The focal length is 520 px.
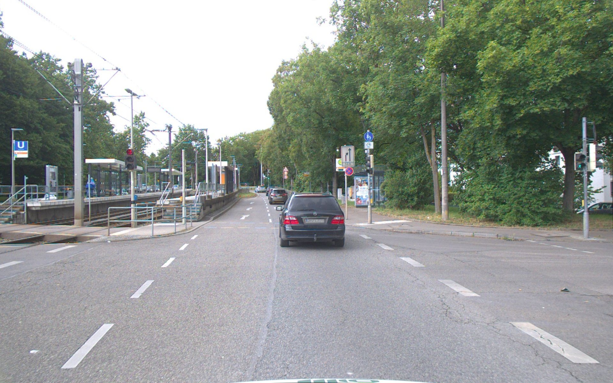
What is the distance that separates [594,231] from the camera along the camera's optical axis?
727 inches

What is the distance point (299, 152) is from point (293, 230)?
3923 cm

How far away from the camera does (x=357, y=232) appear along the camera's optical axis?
1968 cm

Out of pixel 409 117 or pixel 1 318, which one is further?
pixel 409 117

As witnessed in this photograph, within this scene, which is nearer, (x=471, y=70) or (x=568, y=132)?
(x=568, y=132)

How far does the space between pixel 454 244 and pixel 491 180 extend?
26.5ft

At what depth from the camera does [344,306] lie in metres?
6.81

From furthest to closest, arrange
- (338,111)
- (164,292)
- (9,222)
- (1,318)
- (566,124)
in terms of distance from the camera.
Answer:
(338,111) > (9,222) > (566,124) > (164,292) > (1,318)

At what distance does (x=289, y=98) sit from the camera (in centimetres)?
4062

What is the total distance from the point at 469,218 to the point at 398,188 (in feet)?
23.2

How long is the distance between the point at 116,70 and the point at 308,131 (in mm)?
18967

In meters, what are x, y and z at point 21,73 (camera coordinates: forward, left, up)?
(49.12, 27.62, 10.45)

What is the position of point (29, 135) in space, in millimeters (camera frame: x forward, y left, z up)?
(53276, 29115, 5206)

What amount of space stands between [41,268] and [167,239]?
655 centimetres

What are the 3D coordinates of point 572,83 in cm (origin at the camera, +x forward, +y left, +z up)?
(1732, -876, 337)

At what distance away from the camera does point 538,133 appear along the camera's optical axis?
61.0ft

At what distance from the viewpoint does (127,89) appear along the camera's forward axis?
20042mm

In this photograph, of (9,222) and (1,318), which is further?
(9,222)

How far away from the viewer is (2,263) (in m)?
10.6

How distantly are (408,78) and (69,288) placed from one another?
19.5 m

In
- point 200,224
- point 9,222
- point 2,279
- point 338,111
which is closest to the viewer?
point 2,279

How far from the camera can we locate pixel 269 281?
28.3ft

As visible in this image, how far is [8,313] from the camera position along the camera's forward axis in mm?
6239
